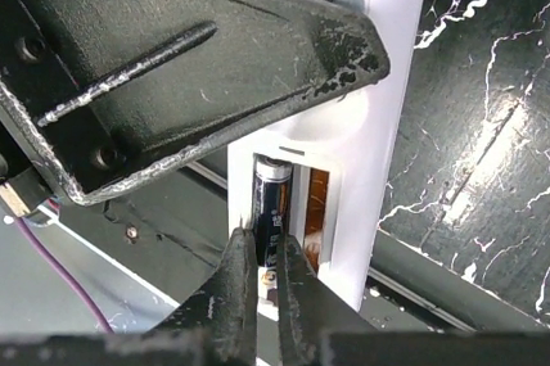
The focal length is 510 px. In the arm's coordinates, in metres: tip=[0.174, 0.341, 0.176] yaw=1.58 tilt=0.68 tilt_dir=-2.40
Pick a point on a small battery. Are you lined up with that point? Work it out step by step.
Small battery: at (273, 174)
Where the gripper would land if it went straight down: (416, 120)
Offset right in the image ≈ 0.006 m, ignoring height (the point only appears left of the landing spot because of the viewpoint)
Offset up in the image ≈ 0.028 m, ignoring height (the point only appears below the landing spot because of the viewpoint)
Image right, in the arm's axes = (cos(yaw), sin(yaw)) = (cos(1.58), sin(1.58)) = (-0.009, 1.000)
Image up, in the arm's axes = (-sin(yaw), cos(yaw)) = (-1.000, -0.009)
Move = offset right * image right + offset up * image up = 0.006 * (-0.009, 1.000) + 0.028 * (-1.000, -0.009) = (-0.028, 0.006) m
New position = tip + move = (0.174, 0.341) + (-0.028, 0.006) = (0.146, 0.347) m
Length of the move = sqrt((-0.028)^2 + 0.006^2) = 0.029 m
Lined up (within 0.02 m)? 0.029 >= 0.02, so no
